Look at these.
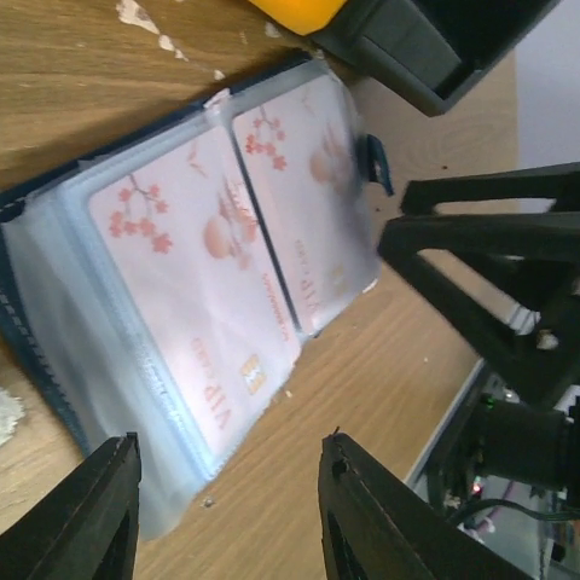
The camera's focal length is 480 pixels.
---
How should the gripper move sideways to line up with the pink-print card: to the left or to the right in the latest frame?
Left.
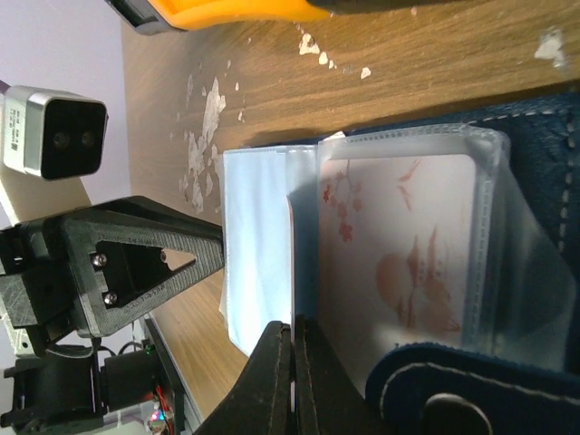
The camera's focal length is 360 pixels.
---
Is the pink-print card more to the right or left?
Right.
